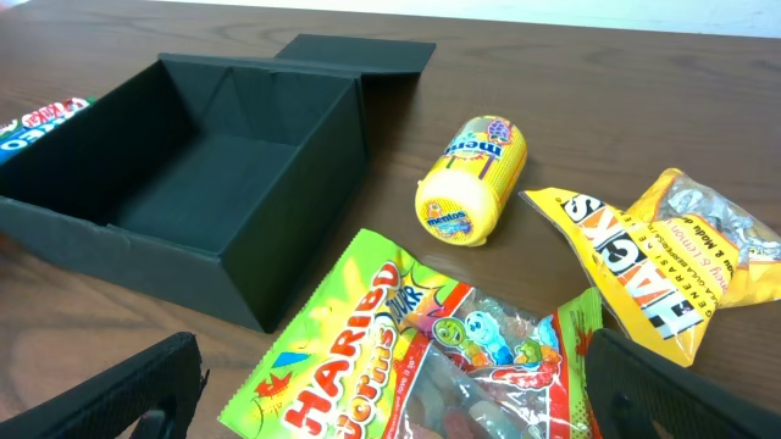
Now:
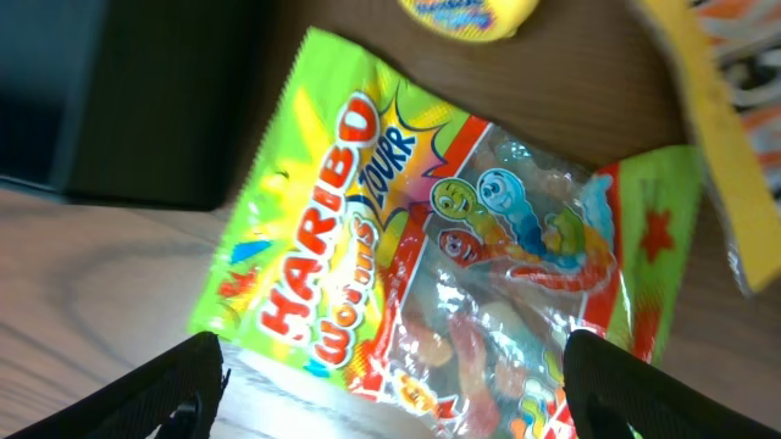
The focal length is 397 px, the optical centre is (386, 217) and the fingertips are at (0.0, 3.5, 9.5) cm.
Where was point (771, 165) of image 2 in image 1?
[645, 304]
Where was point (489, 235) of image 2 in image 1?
[475, 359]
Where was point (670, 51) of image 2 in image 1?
[571, 244]
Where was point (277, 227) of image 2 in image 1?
[316, 344]
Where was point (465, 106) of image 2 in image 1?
[456, 278]
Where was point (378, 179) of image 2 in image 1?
[397, 310]
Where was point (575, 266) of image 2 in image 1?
[536, 365]
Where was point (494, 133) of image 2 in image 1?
[476, 293]
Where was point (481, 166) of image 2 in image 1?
[467, 311]
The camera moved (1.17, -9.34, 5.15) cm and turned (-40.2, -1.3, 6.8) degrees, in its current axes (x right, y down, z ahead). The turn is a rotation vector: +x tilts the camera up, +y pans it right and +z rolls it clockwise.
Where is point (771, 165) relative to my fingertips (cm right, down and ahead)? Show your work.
Same point in image 1: (645, 304)
Lens distortion: small
Corrected for the turn = (645, 304) rotated by (40.2, 1.3, -6.8) degrees = (686, -33)
Shift in y = -33 − 165 = -198 px
Pixels from centre = -33 − 217 = -250 px
Depth = (focal length × move down − pixels from centre × move ahead) / shift = (397 × (-9.34) − (-250) × 5.15) / (-198) = (-3707.98 − (-1287.5)) / (-198) = -2420.48 / (-198) = 12.2 cm
Right of the camera ≈ 12.0 cm
Down from the camera ≈ -1.6 cm
Offset = (right, down, depth) − fingertips = (12.0, -1.6, 12.2) − (0.0, 3.5, 9.5) = (12.0, -5.1, 2.7) cm
Is that point where the fingertips would close? no
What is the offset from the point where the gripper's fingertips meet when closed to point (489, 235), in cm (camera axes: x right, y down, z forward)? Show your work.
Same point in image 1: (475, 359)
Lens distortion: small
Corrected for the turn = (475, 359) rotated by (40.2, 1.3, -6.8) degrees = (485, 56)
Shift in y = 56 − 235 = -179 px
Pixels from centre = 56 − 217 = -161 px
Depth = (focal length × move down − pixels from centre × move ahead) / shift = (397 × (-9.34) − (-161) × 5.15) / (-179) = (-3707.98 − (-829.15)) / (-179) = -2878.83 / (-179) = 16.1 cm
Right of the camera = (x − centre x) × depth / focal length = (489 − 386) × 16.1 / 397 = 4.2 cm
Down from the camera = (y − centre y) × depth / focal length = (235 − 217) × 16.1 / 397 = 0.7 cm
Offset = (right, down, depth) − fingertips = (4.2, 0.7, 16.1) − (0.0, 3.5, 9.5) = (4.2, -2.8, 6.6) cm
Is that point where the fingertips would close? no
